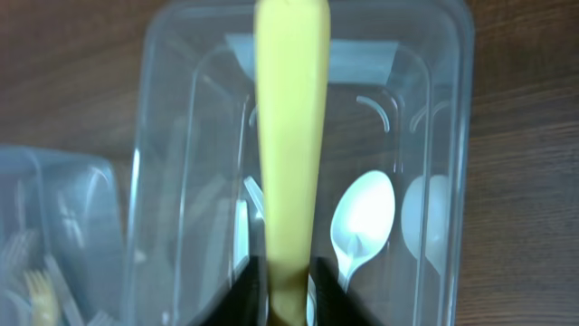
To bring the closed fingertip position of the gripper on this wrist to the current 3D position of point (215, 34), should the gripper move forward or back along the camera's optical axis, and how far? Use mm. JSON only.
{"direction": "forward", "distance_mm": 49}

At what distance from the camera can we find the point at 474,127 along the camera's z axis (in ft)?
0.623

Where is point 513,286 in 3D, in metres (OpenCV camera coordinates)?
(0.142, 0.078, 0.183)

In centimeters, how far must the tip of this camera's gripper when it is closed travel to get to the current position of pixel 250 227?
12.8

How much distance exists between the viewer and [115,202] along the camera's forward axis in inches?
9.60

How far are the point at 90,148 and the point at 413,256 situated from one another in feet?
0.889

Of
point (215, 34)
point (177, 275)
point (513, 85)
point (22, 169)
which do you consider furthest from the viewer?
point (22, 169)

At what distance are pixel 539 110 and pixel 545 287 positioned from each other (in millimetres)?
109

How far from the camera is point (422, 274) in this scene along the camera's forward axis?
0.194 meters

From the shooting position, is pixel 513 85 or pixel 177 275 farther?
pixel 177 275

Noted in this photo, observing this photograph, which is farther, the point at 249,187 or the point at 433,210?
the point at 249,187

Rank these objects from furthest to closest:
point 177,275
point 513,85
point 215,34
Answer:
point 177,275 > point 513,85 > point 215,34

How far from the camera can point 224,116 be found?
202 mm

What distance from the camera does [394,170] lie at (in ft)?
0.654

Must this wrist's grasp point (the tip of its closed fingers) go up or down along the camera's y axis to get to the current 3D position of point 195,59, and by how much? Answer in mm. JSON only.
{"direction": "up", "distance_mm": 87}

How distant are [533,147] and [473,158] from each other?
3.5 centimetres

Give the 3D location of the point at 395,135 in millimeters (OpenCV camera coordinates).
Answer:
(74, -18, 200)

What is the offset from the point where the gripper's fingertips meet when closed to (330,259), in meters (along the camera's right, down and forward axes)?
(0.031, 0.034, 0.112)

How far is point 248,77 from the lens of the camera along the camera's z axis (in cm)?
19.7

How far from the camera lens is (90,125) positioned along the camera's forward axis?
9.94 inches

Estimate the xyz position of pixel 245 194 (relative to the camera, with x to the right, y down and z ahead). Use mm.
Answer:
(-31, 24, 221)

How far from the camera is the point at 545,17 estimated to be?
0.603ft

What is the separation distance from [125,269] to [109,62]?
17.5cm

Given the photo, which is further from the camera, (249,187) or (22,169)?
(22,169)

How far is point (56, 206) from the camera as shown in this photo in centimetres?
25.6

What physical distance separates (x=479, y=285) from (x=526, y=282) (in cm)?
2.7

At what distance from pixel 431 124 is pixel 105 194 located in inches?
10.25
